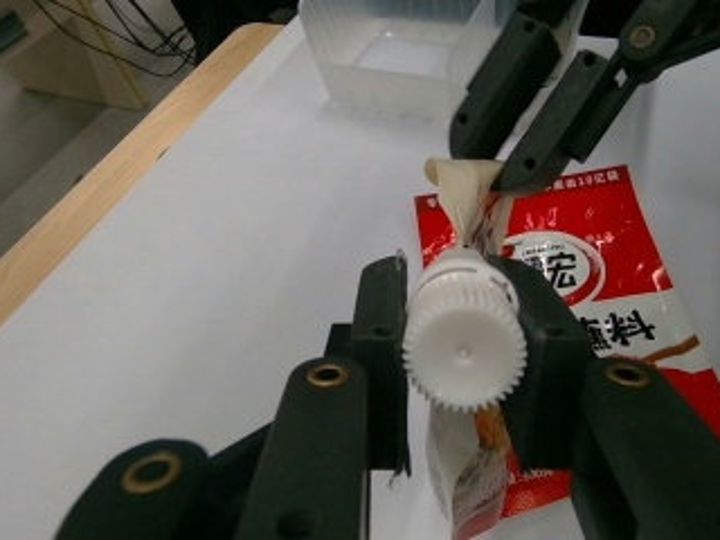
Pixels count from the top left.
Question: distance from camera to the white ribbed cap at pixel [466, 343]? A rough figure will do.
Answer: 7 cm

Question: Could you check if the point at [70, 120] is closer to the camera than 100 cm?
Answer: no

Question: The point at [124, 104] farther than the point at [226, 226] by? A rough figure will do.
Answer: 121 cm

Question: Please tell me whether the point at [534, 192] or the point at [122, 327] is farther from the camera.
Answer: the point at [122, 327]

